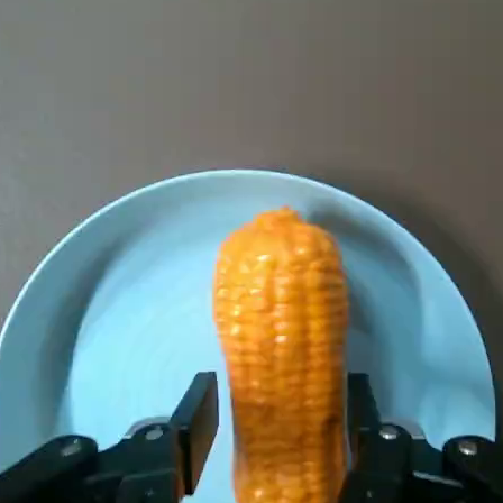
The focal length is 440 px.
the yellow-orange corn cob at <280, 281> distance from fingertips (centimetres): 5.2
